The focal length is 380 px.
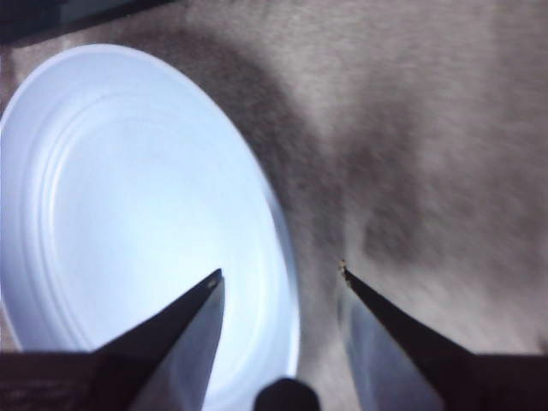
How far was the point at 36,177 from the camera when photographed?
22.2 cm

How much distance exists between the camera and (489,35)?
0.12 metres

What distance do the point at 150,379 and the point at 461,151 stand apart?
0.11 metres

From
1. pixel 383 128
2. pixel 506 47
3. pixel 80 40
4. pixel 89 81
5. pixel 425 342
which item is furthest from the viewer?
pixel 80 40

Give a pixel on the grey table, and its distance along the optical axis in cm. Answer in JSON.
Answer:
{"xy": [428, 128], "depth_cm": 13.4}

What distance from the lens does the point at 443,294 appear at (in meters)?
0.14

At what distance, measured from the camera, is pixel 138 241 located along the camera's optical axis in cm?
20.2

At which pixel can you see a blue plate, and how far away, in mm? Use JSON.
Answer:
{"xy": [128, 196], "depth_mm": 201}

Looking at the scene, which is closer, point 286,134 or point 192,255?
point 286,134

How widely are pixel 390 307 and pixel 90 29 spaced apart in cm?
20.3

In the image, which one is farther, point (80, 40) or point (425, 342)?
point (80, 40)

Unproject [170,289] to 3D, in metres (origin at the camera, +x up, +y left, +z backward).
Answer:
(-0.043, 0.055, -0.195)

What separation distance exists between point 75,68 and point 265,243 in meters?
0.12

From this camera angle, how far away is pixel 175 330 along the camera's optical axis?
0.09 meters

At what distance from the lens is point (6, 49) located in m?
0.24

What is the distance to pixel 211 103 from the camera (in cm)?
16.8

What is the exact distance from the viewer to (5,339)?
0.937 ft

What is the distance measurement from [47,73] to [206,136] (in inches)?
3.36

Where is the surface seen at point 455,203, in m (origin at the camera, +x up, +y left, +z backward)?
(0.000, -0.060, -0.133)
